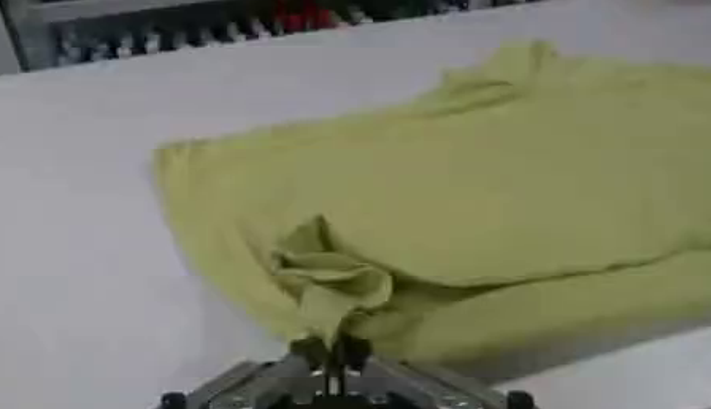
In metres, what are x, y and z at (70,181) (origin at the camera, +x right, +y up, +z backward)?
(-0.229, 0.019, -0.398)

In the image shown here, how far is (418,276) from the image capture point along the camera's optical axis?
0.290m

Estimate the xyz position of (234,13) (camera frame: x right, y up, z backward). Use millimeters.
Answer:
(-357, 558, -1512)

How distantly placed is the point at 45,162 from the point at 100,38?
1179 mm

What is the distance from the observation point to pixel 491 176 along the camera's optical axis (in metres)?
0.390

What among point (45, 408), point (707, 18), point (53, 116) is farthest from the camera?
point (707, 18)

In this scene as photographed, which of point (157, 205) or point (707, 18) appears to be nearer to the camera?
point (157, 205)

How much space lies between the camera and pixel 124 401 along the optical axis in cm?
23.5

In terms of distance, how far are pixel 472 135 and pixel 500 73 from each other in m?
0.129

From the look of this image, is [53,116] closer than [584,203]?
No

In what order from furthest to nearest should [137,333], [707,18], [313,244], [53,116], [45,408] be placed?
[707,18] > [53,116] > [313,244] > [137,333] > [45,408]

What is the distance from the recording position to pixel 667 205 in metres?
0.359

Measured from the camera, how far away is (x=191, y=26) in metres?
1.480

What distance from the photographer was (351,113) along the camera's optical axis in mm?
482

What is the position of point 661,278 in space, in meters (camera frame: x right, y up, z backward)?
(0.166, -0.041, -0.304)

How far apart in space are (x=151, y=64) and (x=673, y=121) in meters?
0.538

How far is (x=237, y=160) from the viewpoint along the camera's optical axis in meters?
0.410

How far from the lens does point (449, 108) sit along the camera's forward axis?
47.5 cm

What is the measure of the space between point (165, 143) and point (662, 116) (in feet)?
1.382

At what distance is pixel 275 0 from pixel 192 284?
138.3 cm

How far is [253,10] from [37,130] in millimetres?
1152

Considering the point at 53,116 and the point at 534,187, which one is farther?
the point at 53,116

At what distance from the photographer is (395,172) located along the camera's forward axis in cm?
39.7
